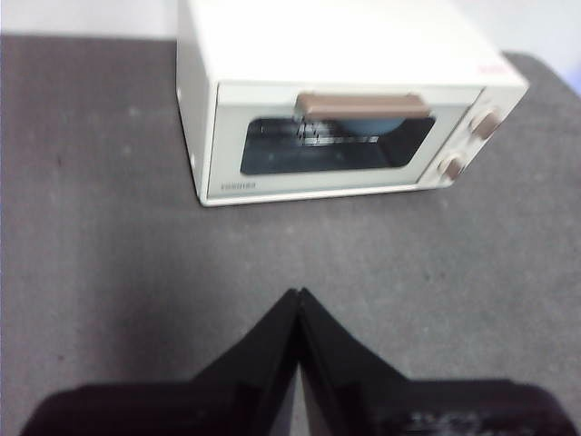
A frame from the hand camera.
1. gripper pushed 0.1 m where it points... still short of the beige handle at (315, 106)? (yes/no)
Yes.
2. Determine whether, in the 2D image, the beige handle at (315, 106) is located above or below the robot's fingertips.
Above.
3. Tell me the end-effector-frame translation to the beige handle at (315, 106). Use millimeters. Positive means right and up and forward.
[15, 36, 271]
